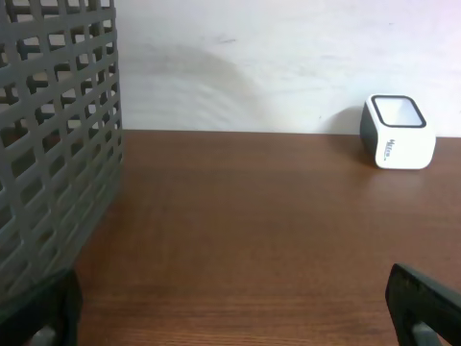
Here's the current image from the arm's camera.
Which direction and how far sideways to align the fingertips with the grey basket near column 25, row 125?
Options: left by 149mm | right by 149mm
left by 149mm
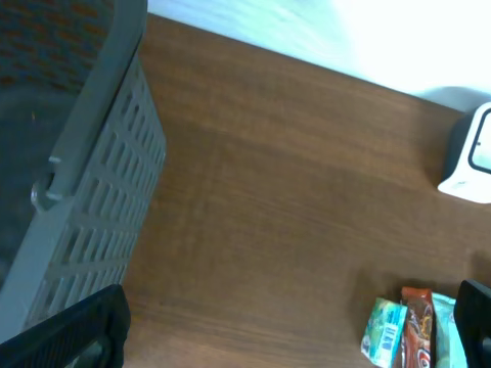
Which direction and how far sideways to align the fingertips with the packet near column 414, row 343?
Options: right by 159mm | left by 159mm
right by 159mm
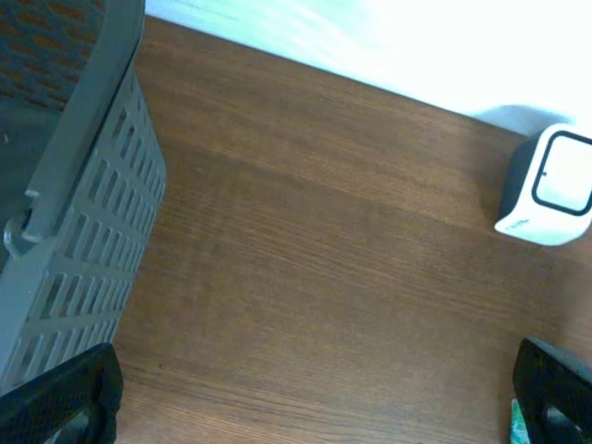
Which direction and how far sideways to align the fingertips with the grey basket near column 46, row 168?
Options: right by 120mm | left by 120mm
left by 120mm
